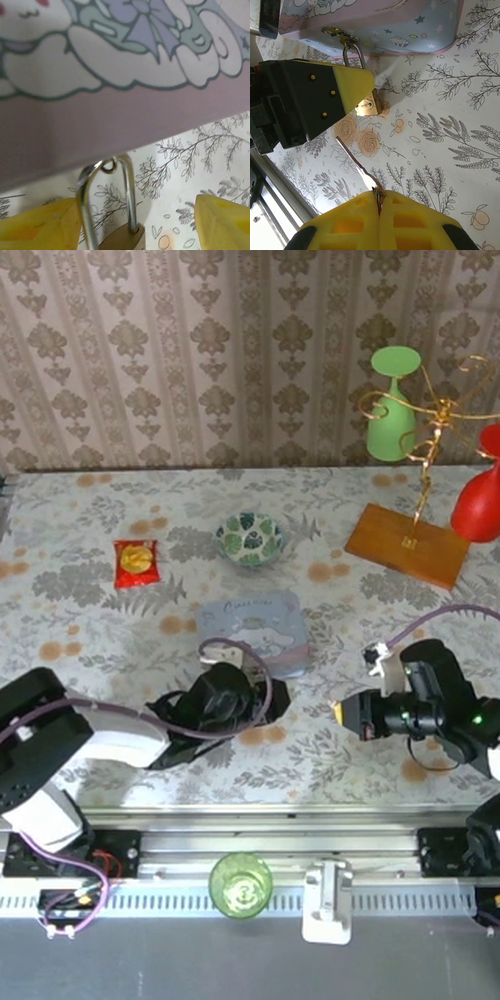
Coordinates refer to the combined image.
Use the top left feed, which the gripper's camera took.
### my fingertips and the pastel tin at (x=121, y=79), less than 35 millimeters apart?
No.

